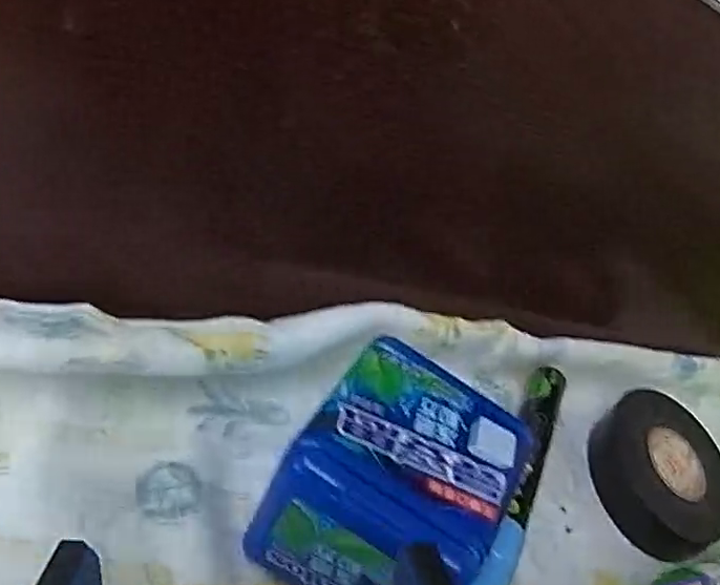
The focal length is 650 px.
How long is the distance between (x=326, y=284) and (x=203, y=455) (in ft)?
0.236

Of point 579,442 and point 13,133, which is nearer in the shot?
point 13,133

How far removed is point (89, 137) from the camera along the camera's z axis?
0.537 ft

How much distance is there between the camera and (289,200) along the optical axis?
19.6 centimetres

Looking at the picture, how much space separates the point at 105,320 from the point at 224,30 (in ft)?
0.303

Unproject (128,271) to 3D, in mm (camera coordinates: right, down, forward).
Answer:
(-73, -8, 198)

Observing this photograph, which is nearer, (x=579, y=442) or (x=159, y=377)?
(x=159, y=377)

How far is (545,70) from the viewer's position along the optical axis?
7.23 inches

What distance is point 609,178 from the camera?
21.8cm

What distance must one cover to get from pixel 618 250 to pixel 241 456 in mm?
165

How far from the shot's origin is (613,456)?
23.9 centimetres

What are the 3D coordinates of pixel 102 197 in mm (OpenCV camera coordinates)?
(-74, -29, 177)

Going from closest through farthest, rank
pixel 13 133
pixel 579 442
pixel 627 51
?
pixel 13 133 → pixel 627 51 → pixel 579 442

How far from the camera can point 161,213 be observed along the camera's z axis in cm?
18.7

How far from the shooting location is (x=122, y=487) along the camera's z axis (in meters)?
0.175

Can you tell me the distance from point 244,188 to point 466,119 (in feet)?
0.230

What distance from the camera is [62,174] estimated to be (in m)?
0.168

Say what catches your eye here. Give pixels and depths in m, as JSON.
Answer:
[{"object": "blue box", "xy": [390, 474], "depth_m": 0.146}, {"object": "dark brown tabletop", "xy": [149, 22], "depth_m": 0.147}, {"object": "black tape roll", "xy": [663, 474], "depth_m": 0.239}]
